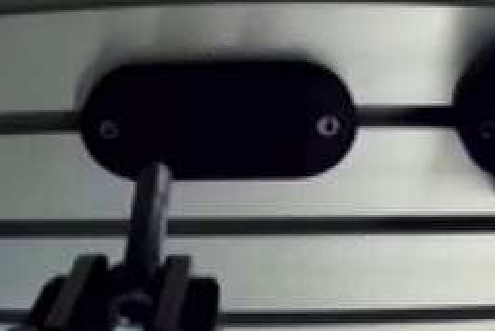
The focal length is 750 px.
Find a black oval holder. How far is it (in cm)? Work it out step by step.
Location: (225, 119)
Edges: (82, 119), (356, 119)
Size in the image = 356 - 82 = 274 px
Real size ~ 10.2 cm
Distance = focal length * real size / size in the image = 750 * 10.2 / 274 = 27.9 cm
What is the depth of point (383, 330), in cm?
34.1
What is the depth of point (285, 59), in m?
0.272
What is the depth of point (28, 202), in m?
0.303
